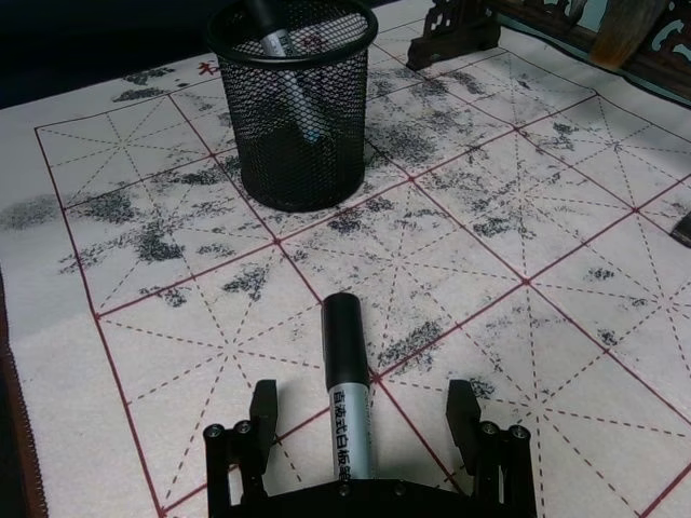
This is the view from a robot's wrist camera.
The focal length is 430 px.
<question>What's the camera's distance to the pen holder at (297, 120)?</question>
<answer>217 mm</answer>
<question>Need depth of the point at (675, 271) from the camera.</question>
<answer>233 mm</answer>
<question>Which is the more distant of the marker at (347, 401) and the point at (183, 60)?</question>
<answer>the point at (183, 60)</answer>
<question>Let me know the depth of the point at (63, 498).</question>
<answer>162 mm</answer>
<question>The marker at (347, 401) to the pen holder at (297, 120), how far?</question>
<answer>139 mm</answer>
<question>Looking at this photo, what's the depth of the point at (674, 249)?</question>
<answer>242 mm</answer>
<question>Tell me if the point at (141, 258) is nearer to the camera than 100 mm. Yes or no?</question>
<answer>no</answer>
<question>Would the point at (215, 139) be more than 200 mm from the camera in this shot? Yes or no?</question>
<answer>yes</answer>
